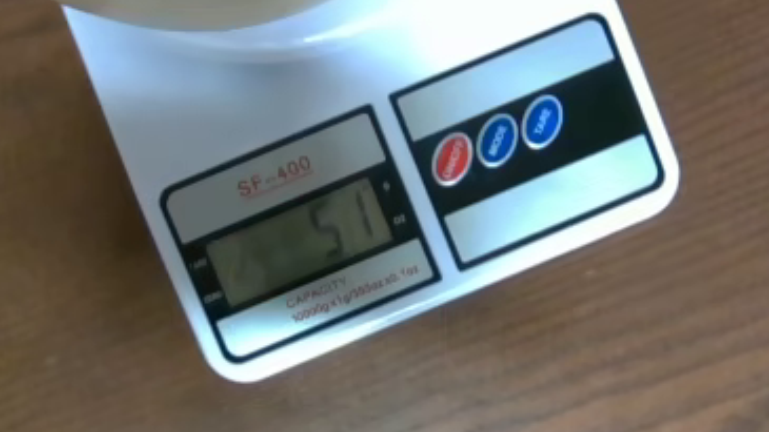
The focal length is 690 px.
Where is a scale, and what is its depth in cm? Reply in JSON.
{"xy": [390, 144], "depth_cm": 19.8}
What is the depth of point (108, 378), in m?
0.22
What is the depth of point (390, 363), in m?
0.21
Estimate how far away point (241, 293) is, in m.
0.20
